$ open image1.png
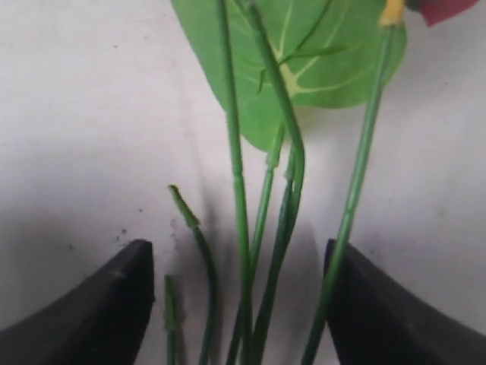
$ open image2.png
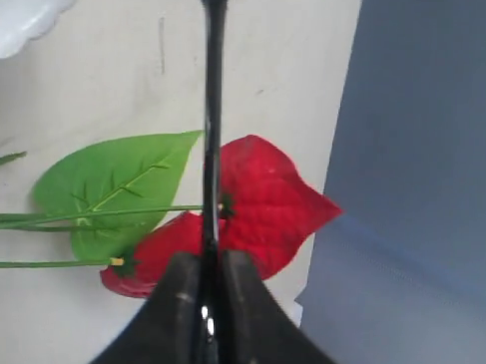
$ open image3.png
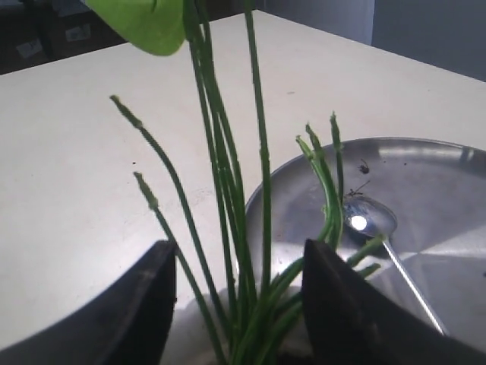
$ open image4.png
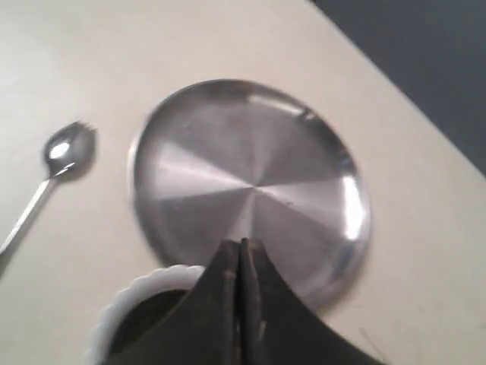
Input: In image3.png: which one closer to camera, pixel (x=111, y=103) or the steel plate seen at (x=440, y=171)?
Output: steel plate seen at (x=440, y=171)
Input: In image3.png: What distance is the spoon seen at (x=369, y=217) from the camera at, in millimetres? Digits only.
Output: 298
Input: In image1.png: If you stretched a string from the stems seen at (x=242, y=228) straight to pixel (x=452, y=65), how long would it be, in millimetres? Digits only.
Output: 105
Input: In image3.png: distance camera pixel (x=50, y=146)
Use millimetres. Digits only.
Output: 452
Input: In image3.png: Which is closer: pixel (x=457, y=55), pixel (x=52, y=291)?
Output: pixel (x=52, y=291)
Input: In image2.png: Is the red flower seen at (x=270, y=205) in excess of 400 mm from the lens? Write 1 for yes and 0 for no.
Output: 0
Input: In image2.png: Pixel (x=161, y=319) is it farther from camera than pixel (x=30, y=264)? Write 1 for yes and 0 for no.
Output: 0
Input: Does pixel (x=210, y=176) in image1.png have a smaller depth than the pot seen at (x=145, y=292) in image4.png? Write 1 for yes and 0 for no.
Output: 1
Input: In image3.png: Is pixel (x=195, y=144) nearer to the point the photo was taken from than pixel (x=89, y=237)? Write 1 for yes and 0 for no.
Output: 0
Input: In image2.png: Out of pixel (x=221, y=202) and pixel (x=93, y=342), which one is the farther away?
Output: pixel (x=93, y=342)
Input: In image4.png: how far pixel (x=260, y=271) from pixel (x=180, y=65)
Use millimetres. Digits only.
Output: 388
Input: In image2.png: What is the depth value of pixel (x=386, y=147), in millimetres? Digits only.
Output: 980
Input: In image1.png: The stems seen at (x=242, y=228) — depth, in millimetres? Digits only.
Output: 140
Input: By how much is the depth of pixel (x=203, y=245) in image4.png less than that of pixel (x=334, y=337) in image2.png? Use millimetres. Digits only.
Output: 1019
